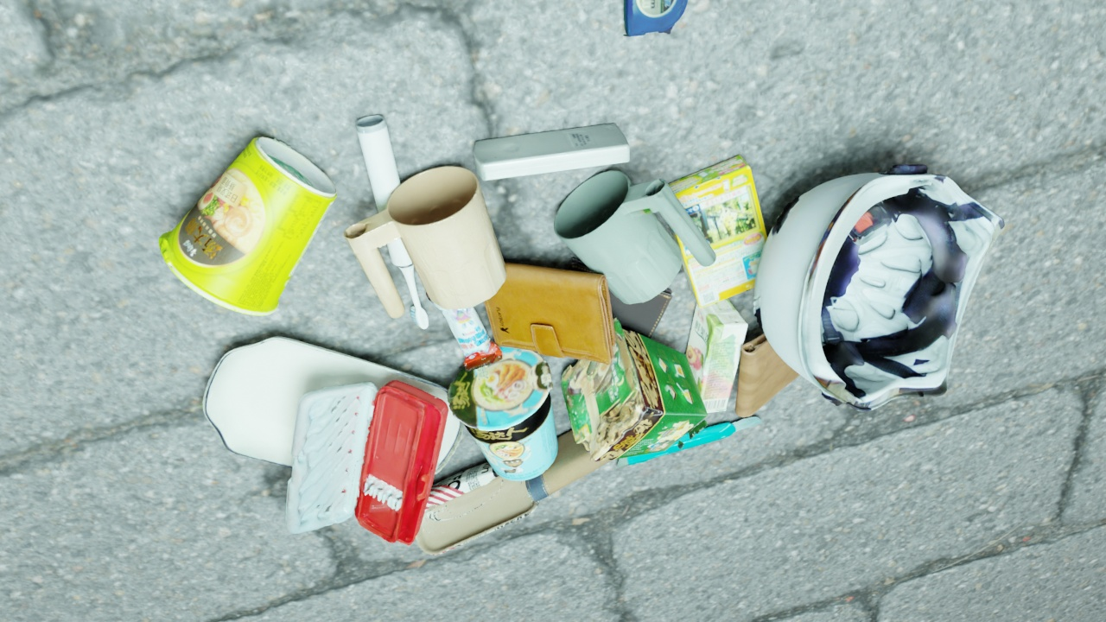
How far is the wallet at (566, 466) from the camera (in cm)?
89.5
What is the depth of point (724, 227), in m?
0.779
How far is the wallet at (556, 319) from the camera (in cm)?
78.4
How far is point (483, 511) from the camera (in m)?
0.885
